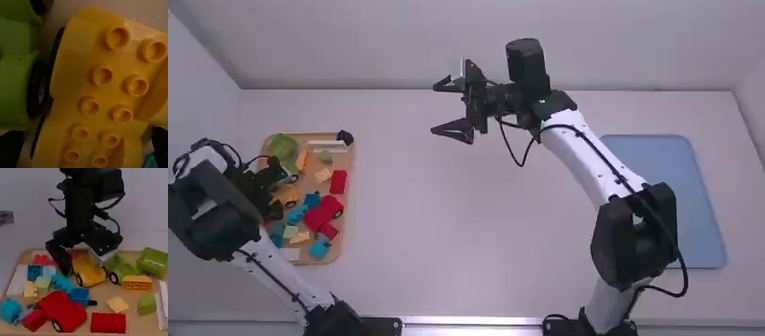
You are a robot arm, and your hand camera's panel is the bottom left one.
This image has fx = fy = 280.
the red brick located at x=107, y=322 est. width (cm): 3.7
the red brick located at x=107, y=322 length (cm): 6.4
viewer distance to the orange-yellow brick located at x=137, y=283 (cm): 58.9
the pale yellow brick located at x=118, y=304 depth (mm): 546
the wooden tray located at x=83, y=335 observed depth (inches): 19.5
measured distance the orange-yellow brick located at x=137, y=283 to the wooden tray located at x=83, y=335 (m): 0.163
